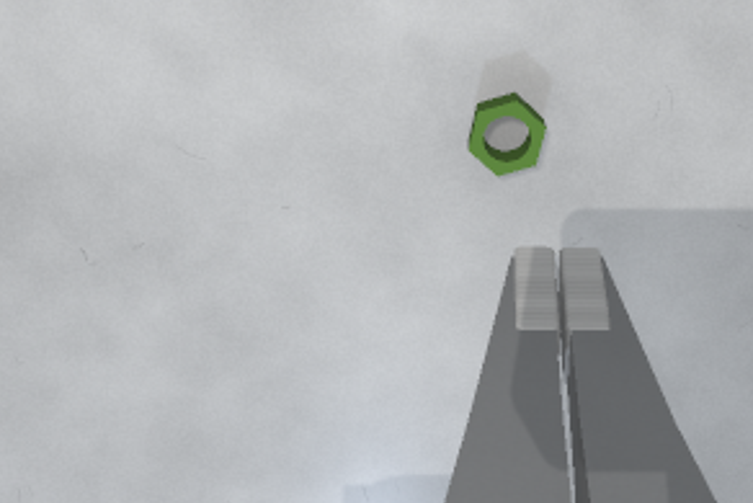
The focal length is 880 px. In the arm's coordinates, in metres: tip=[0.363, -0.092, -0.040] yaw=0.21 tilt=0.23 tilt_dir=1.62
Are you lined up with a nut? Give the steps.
Nut: pixel (517, 156)
Going straight down, the gripper lands at: (534, 174)
Error right in the picture: about -0.005 m
Error up in the picture: about 0.006 m
Picture right, in the arm's axes = (cos(yaw), sin(yaw)) = (cos(0.21), sin(0.21)) = (0.978, 0.208)
Picture up, in the arm's axes = (-sin(yaw), cos(yaw)) = (-0.208, 0.978)
Move = error right * picture right + error up * picture up = -0.005 * (0.978, 0.208) + 0.006 * (-0.208, 0.978) = (-0.006, 0.005) m
Target = tip + move = (0.363, -0.092) + (-0.006, 0.005) = (0.357, -0.087) m
Distance to move = sqrt((-0.006)^2 + 0.005^2) = 0.008 m
Lined up (within 0.02 m)? 0.008 < 0.02, so yes
